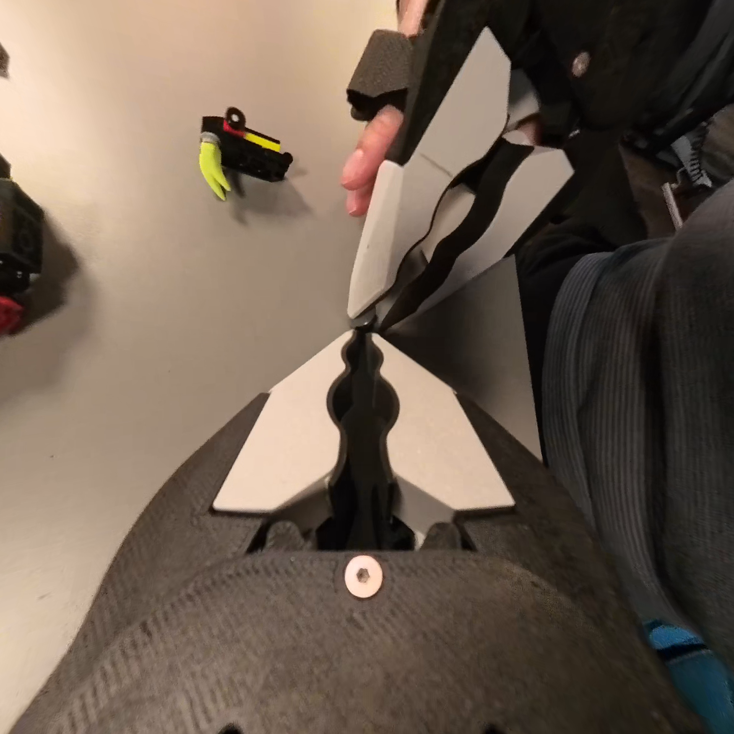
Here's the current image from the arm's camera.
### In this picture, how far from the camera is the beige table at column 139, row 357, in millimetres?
118 millimetres from the camera.

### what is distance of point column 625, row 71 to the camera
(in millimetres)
104 millimetres, roughly.

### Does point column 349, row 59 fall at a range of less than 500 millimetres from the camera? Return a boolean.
true

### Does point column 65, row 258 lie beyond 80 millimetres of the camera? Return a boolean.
true

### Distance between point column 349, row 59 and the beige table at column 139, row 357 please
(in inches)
roughly 8.9 inches

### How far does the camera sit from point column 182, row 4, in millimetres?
Point column 182, row 4 sits about 161 millimetres away.

